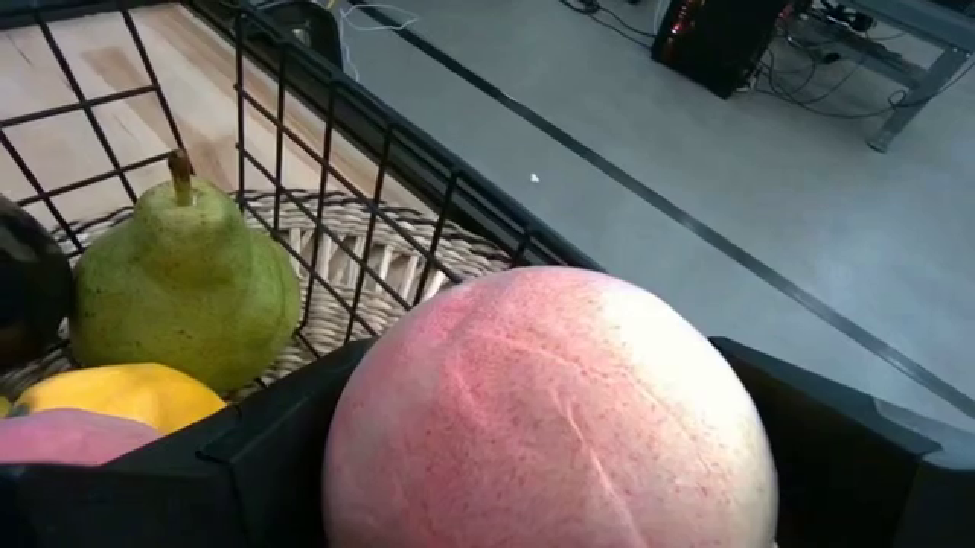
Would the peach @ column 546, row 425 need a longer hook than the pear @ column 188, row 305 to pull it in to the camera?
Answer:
No
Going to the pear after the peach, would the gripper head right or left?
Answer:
Left
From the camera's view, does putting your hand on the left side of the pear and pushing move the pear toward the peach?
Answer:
Yes
